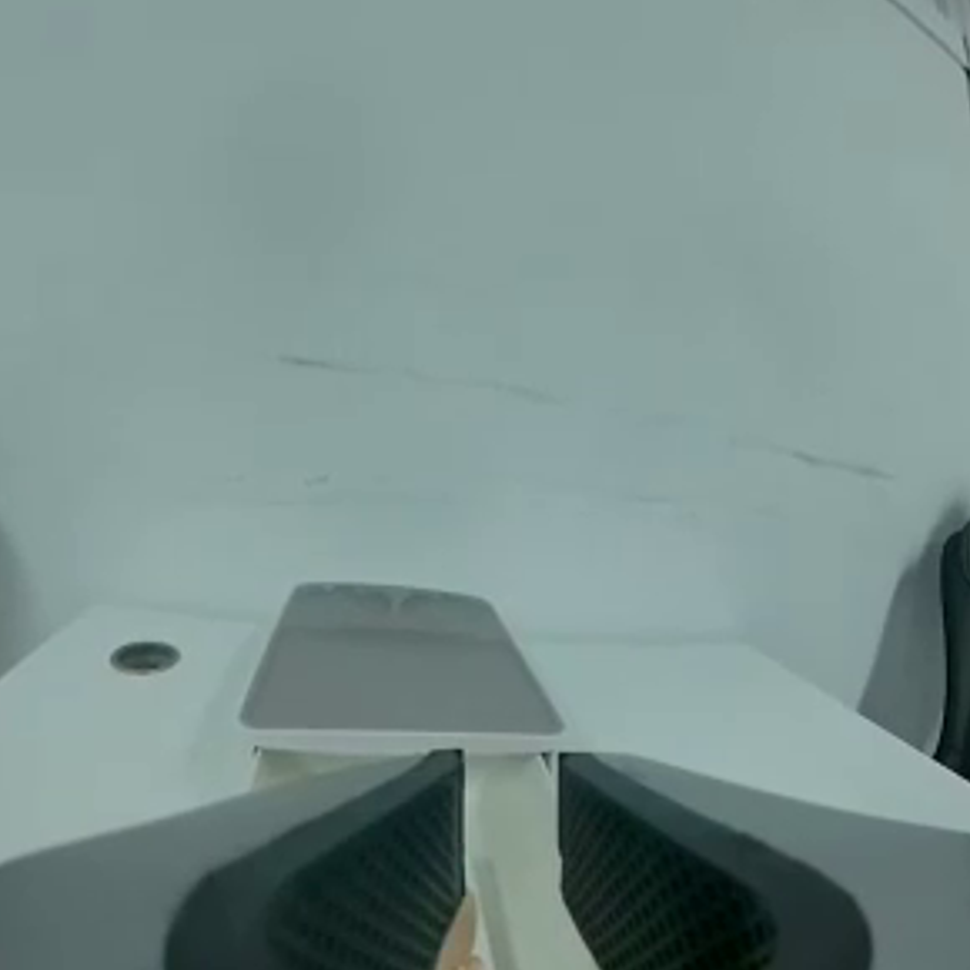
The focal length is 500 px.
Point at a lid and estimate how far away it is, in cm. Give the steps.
Position in the image: (403, 660)
Edges: (266, 655), (533, 673)
Apparent size = √((533 − 266)² + (673 − 655)²) = 268 px
True size ≈ 19.5 cm
Distance from the camera = focal length × true size ÷ apparent size = 500 × 19.5 ÷ 268 = 36.4 cm
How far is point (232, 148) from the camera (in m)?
0.45
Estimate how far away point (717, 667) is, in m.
0.64
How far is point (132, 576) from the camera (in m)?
0.51
